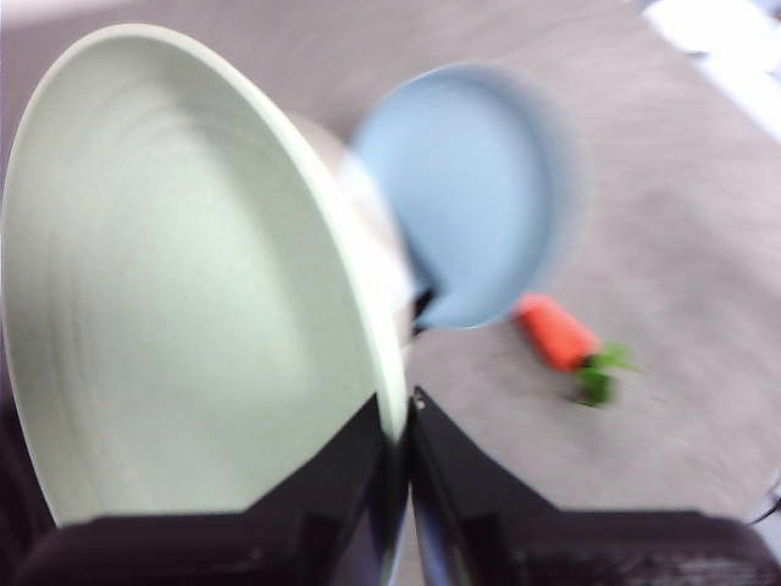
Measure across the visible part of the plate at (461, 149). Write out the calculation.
Actual span ~ 18.3 cm
Edges: (432, 73), (518, 298)
Apparent span = sqrt((518 - 432)**2 + (298 - 73)**2) = 241 px
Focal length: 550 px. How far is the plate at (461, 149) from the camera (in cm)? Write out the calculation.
Depth = focal length * actual span / apparent span = 550 * 18.3 / 241 = 41.8 cm
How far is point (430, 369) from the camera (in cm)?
48.6
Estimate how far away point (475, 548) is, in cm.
6.5
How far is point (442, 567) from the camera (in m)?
0.087
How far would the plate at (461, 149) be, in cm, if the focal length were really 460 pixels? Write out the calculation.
Depth = focal length * actual span / apparent span = 460 * 18.3 / 241 = 34.9 cm
